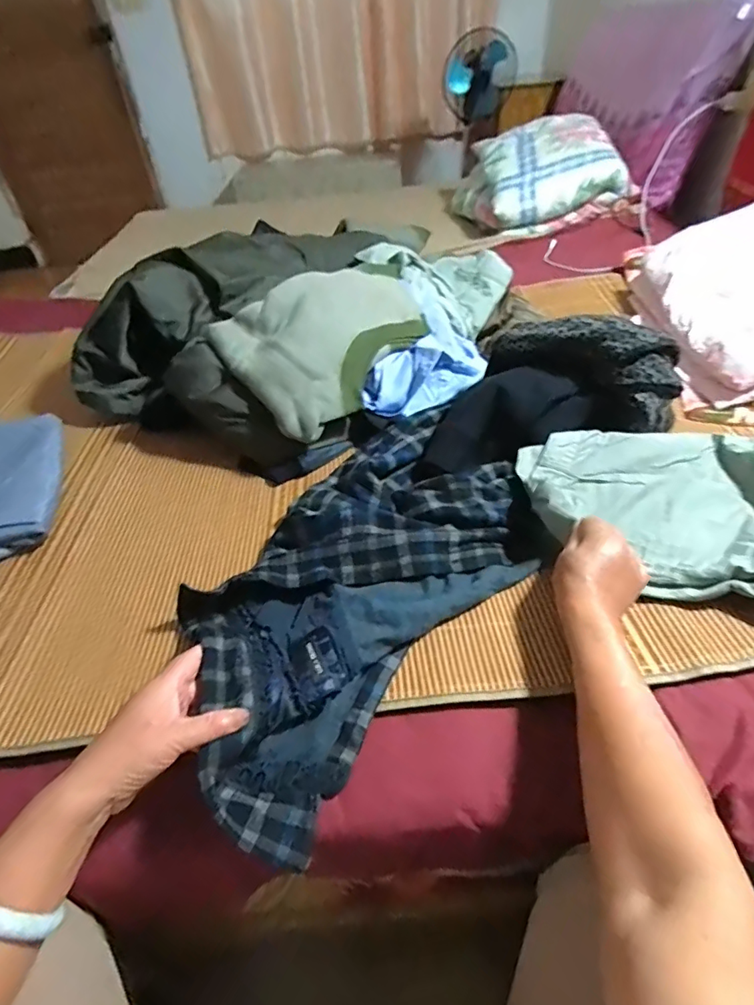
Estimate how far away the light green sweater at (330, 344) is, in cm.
78.1
